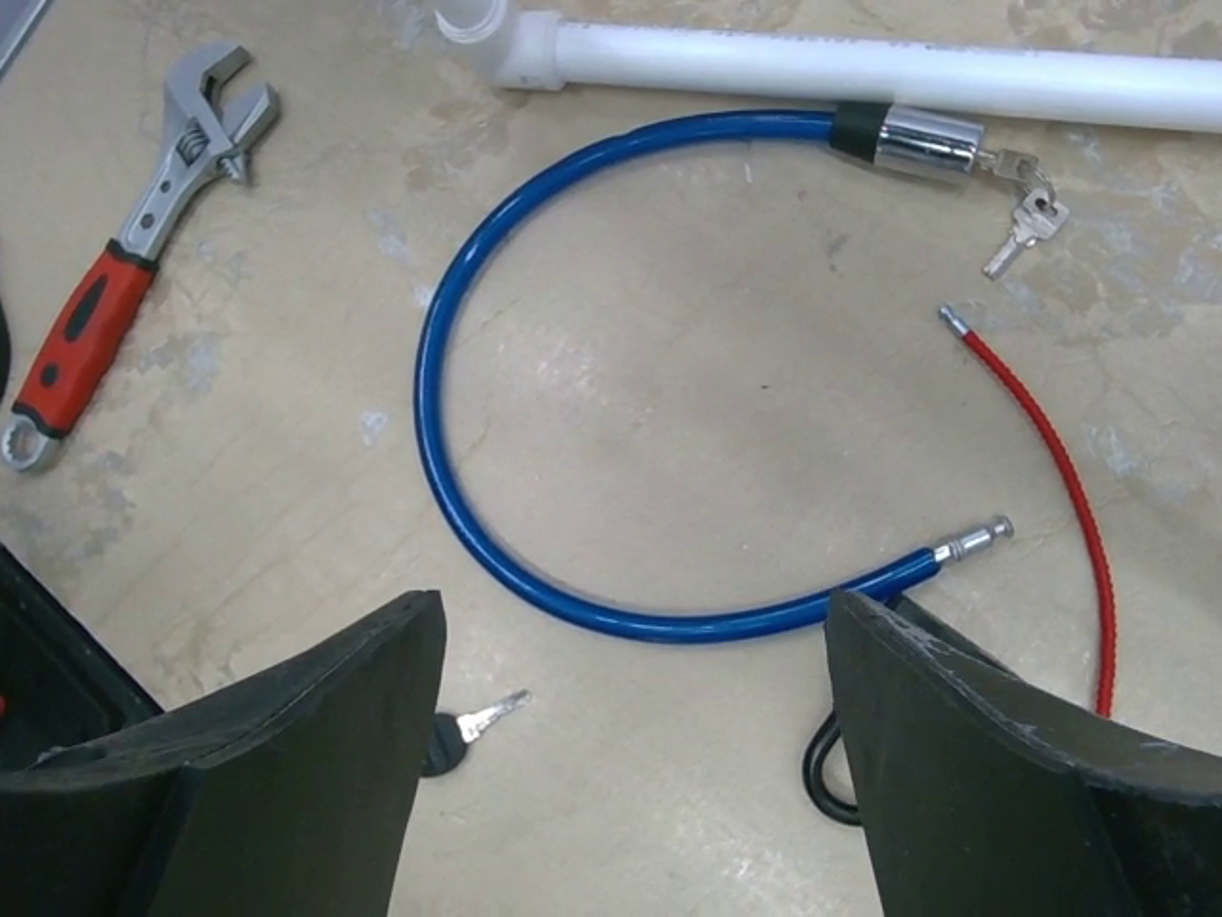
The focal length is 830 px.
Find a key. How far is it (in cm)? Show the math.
Pixel: (1039, 214)
Endpoints: (989, 278), (1051, 201)
Size in pixels = sqrt((1051 - 989)^2 + (278 - 201)^2) = 99 px
Real size: about 4.1 cm
Depth = focal length * real size / size in pixels = 830 * 4.1 / 99 = 34.4 cm
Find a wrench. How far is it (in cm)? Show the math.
Pixel: (212, 134)
Endpoints: (41, 469), (244, 50)
Size in pixels = sqrt((244 - 41)^2 + (469 - 50)^2) = 466 px
Real size: about 25.1 cm
Depth = focal length * real size / size in pixels = 830 * 25.1 / 466 = 44.7 cm
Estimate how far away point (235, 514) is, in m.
0.416
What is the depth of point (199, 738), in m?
0.077
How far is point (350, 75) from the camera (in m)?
0.432
